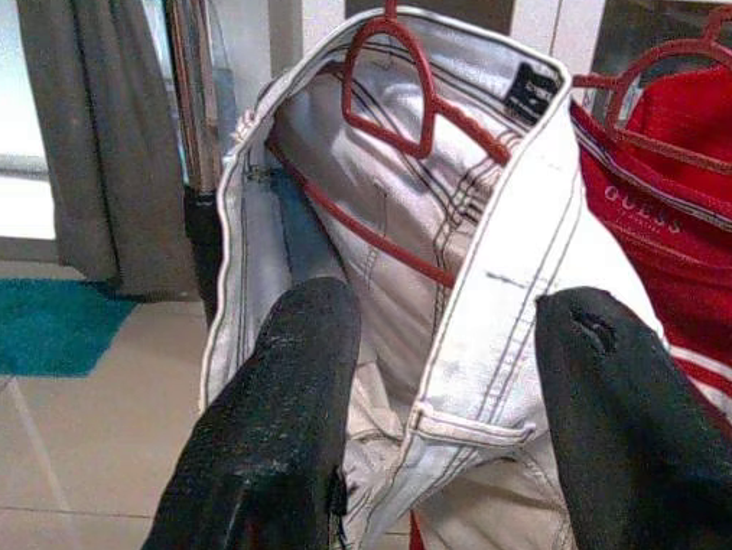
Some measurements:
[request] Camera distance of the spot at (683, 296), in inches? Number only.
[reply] 13.8
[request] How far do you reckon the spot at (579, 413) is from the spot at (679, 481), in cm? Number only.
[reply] 2.1
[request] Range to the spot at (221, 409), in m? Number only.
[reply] 0.070
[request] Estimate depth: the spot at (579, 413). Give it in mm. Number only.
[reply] 80
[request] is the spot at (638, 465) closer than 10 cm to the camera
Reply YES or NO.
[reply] YES
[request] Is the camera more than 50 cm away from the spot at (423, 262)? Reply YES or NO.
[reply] NO
